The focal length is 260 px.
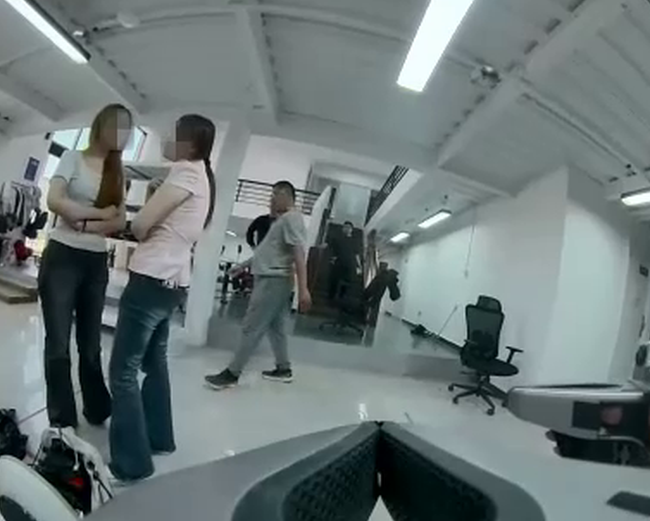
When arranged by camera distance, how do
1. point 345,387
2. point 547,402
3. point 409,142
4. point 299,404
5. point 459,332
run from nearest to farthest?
point 547,402
point 299,404
point 345,387
point 409,142
point 459,332

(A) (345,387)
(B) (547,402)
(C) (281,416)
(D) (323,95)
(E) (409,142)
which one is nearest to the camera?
(B) (547,402)

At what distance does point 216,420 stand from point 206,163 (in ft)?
4.71

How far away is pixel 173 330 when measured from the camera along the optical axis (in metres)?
2.38

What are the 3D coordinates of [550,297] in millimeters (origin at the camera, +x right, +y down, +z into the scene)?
(2276, 310, 2022)

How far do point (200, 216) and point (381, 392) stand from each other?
212.3 centimetres

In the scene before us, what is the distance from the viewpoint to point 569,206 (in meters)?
2.04

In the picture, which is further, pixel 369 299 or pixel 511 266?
pixel 369 299

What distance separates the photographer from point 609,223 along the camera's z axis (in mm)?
2032

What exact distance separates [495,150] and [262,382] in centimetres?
338.8

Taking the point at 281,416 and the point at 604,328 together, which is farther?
the point at 604,328

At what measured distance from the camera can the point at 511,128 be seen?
2058 millimetres

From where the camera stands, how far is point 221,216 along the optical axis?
2.89 m

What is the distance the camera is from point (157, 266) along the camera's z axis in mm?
952

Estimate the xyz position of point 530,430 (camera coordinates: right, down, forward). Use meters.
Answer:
(1.753, 1.455, 1.517)

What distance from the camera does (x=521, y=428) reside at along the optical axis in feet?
5.12

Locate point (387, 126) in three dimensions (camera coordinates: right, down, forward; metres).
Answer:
(0.658, -1.547, 2.815)

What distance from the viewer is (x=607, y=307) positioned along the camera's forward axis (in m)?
1.94

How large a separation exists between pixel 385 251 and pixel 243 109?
4.27 meters

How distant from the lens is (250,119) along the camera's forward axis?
301.1cm

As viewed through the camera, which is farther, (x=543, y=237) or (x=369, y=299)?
(x=369, y=299)

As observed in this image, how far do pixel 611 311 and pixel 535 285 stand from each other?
1.17m

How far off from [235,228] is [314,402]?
657.2cm
